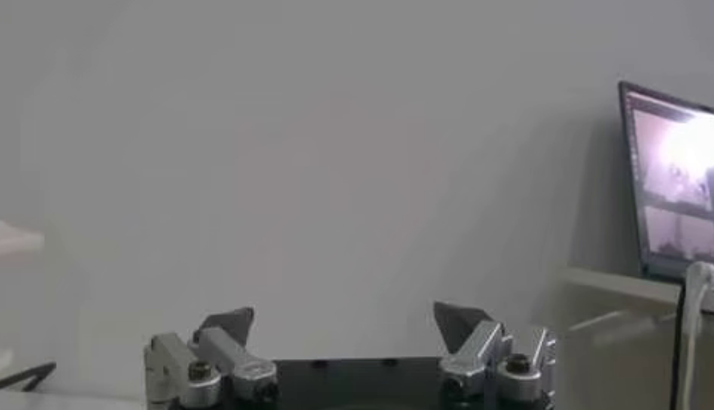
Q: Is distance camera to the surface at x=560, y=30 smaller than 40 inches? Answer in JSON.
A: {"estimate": true}
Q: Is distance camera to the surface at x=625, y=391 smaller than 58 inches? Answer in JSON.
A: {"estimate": true}
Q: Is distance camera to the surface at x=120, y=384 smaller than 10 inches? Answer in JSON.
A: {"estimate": false}
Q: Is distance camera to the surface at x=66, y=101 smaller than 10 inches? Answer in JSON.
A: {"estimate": false}
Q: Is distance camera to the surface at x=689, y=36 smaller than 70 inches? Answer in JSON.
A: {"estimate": true}
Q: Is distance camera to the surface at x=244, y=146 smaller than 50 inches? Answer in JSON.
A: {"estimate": true}
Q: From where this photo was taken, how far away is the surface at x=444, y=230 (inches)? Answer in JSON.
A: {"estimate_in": 25.2}
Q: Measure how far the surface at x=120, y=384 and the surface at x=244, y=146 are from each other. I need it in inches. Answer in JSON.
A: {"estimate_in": 11.6}
